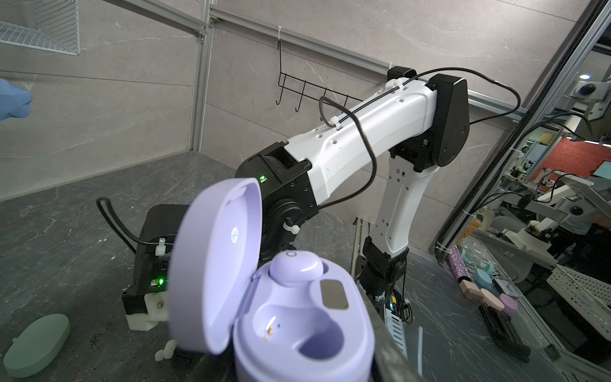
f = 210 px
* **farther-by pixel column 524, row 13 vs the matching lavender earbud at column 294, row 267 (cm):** 44.9
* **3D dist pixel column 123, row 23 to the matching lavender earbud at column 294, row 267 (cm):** 75.1
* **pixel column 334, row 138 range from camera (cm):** 22.3
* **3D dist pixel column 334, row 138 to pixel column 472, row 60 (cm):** 61.8
